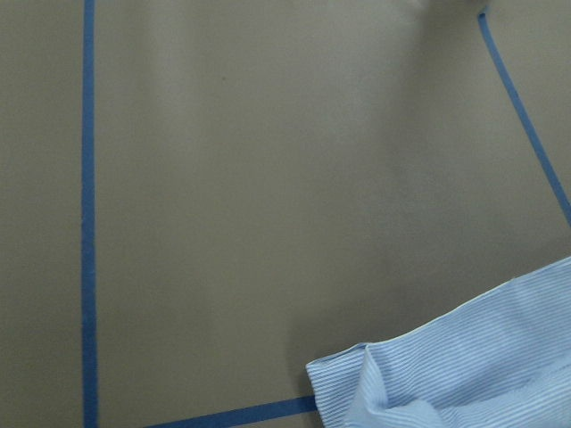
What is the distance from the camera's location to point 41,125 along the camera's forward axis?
1.094 feet

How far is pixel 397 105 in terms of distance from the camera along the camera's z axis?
0.383 meters

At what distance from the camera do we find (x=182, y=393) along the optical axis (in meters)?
0.274

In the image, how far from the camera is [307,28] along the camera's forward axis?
0.422m

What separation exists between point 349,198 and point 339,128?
0.230 feet

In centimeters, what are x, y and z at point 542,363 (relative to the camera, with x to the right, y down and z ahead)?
(18.0, 10.3, 28.9)

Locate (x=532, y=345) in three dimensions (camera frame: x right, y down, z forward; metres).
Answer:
(0.175, 0.092, 0.293)

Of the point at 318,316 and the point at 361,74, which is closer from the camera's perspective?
the point at 318,316

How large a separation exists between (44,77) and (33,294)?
187 millimetres

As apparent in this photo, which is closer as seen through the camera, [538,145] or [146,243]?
[146,243]

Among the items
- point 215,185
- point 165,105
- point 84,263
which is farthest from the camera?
point 165,105

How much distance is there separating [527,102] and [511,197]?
9.8 centimetres

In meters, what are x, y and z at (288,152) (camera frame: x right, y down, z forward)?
(0.002, -0.055, 0.354)

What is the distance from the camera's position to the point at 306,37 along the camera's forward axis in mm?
417

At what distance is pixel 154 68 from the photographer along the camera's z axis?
1.217 ft

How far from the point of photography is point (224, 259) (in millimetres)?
311

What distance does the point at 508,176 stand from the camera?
35.4cm

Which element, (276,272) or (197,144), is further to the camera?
(197,144)

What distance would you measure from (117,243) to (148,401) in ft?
0.365

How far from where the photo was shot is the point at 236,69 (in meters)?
0.390

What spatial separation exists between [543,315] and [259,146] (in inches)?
10.00

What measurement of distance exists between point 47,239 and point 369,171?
258mm

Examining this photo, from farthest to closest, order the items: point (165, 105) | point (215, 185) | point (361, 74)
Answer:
1. point (361, 74)
2. point (165, 105)
3. point (215, 185)
